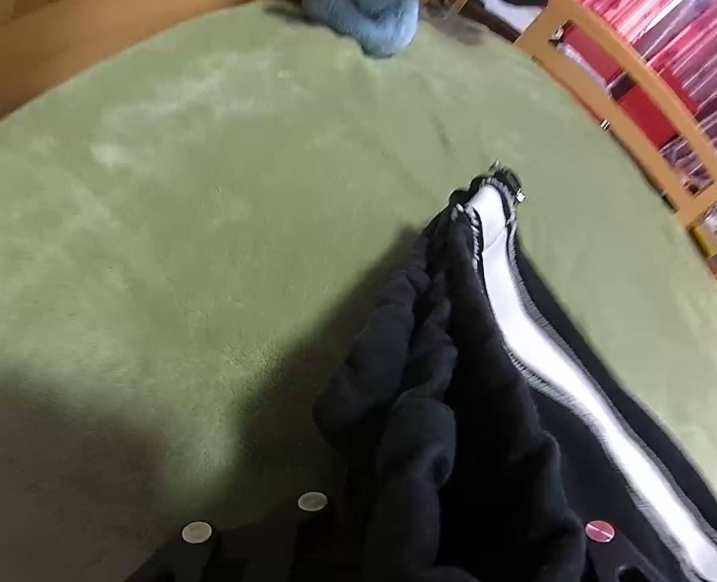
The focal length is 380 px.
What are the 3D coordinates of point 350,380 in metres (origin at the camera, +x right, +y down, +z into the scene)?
(-0.002, 0.024, 0.101)

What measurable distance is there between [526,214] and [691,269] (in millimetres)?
727

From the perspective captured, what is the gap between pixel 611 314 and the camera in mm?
292

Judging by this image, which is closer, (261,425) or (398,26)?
(261,425)

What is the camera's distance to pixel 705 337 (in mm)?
486

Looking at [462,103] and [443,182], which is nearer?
[443,182]

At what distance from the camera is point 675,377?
31.7 cm

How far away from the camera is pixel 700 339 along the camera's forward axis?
456 mm

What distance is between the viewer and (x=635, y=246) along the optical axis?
17.59 inches

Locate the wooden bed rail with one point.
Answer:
(646, 92)

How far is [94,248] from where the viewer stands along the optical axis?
0.121m

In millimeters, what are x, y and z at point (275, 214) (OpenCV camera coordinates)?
(-39, -36, 172)

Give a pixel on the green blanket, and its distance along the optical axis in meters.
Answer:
(185, 214), 0.149 meters

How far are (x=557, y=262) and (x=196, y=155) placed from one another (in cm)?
27.4

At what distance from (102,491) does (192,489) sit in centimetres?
3.0

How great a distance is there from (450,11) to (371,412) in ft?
3.071

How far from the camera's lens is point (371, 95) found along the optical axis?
0.287m

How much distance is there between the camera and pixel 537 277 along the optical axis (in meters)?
0.254

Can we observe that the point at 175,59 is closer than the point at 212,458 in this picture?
No

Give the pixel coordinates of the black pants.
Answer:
(462, 459)
